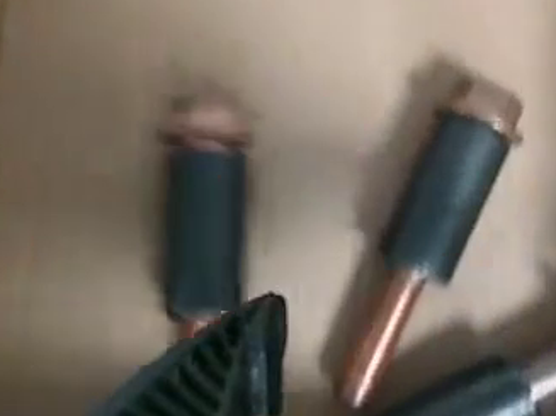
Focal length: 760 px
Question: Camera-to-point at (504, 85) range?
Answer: 17.9 centimetres.

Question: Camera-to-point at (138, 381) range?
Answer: 10.3 centimetres.

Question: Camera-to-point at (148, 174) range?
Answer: 17.9 centimetres.

